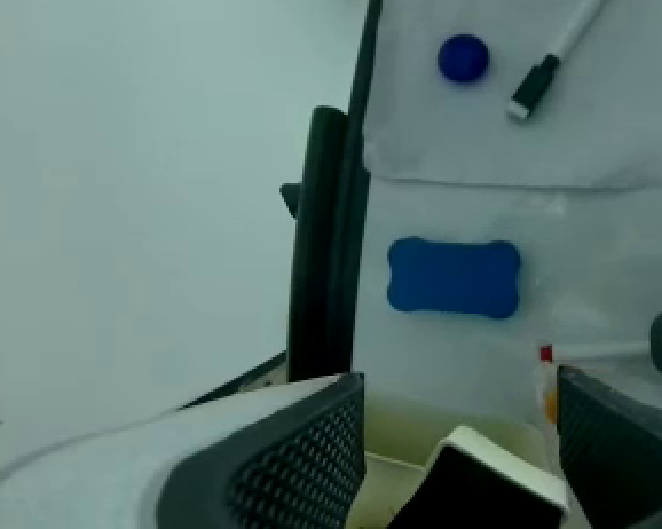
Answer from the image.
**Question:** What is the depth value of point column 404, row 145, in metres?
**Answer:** 0.181 m

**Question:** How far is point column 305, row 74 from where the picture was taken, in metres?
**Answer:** 1.631 m

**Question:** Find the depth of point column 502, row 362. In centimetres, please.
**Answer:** 17.6 cm

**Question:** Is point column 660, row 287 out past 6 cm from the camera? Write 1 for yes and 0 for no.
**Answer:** 1

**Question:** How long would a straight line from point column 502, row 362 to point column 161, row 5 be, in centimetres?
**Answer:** 153.0 cm

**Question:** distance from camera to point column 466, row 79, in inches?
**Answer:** 6.3 in

